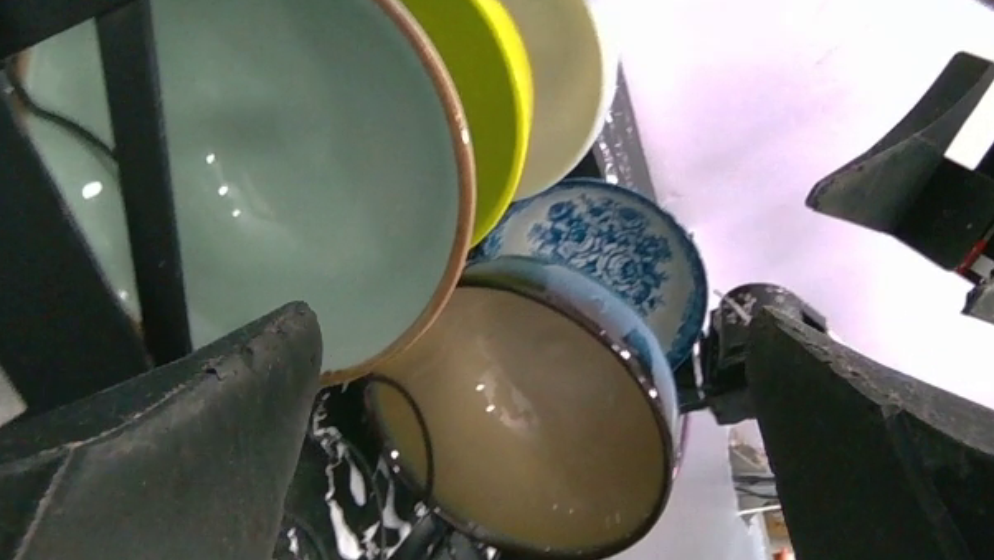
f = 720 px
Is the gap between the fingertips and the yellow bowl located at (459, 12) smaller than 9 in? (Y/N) Y
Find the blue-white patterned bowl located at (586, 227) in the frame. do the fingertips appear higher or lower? lower
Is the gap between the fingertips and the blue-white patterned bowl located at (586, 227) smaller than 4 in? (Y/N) N
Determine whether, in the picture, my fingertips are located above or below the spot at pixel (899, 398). above
